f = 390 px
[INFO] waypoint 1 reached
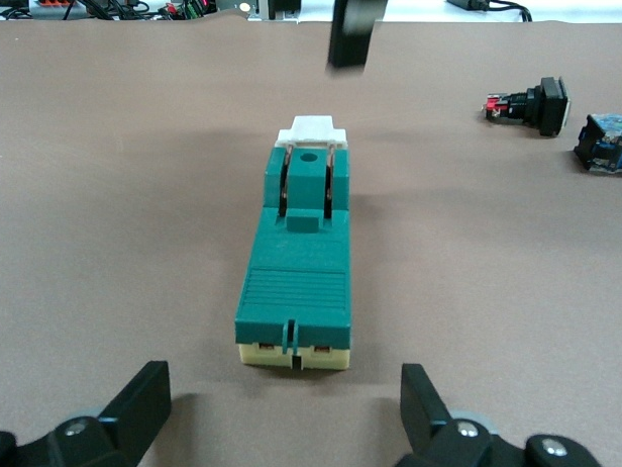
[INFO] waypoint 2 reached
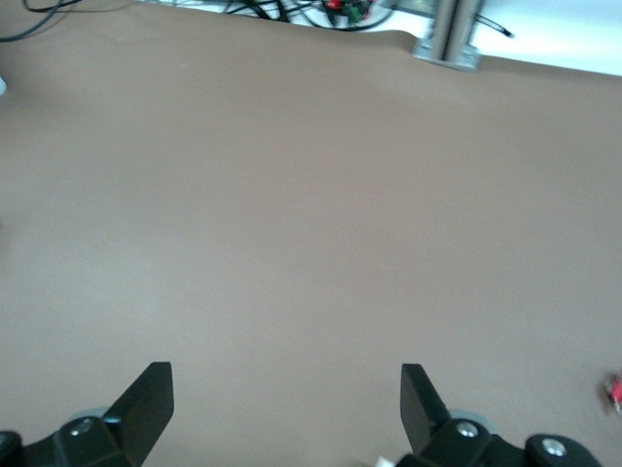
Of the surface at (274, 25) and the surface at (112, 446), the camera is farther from the surface at (274, 25).
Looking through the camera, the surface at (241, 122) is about 513 millimeters away.
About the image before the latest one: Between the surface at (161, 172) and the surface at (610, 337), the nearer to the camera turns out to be the surface at (610, 337).
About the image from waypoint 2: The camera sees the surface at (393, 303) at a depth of 381 millimeters.
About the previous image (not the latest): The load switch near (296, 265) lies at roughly 165 millimeters from the camera.
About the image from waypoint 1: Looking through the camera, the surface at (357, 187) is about 266 millimeters away.
